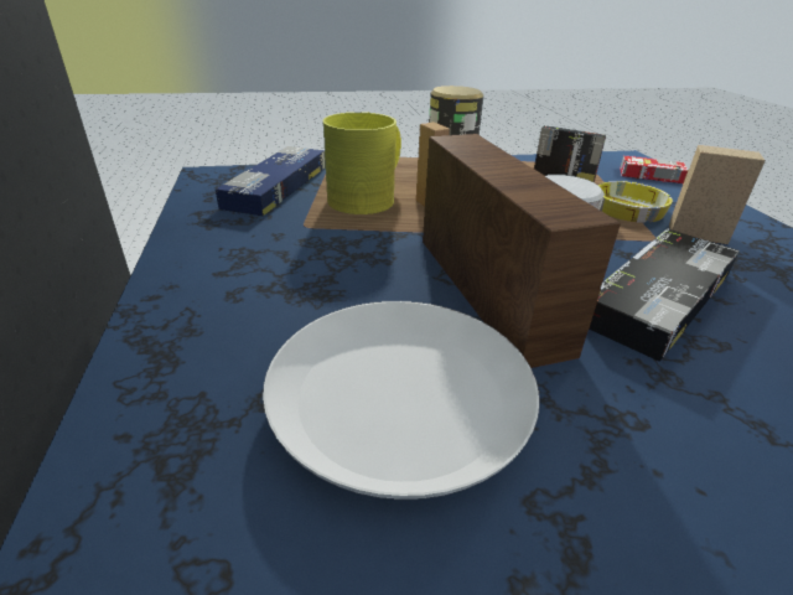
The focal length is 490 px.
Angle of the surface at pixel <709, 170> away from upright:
0 deg
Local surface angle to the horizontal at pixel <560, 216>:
0 deg
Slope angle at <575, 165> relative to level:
90 deg
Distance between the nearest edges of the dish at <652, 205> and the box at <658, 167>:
9 centimeters
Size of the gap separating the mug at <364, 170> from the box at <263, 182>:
5 centimeters
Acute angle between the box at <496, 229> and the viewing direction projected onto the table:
18 deg
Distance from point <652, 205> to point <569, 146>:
14 centimeters
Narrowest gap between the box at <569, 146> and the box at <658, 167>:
6 centimeters
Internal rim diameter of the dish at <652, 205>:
8 centimeters
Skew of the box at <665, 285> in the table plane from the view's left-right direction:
46 deg
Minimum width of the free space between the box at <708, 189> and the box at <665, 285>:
5 centimeters
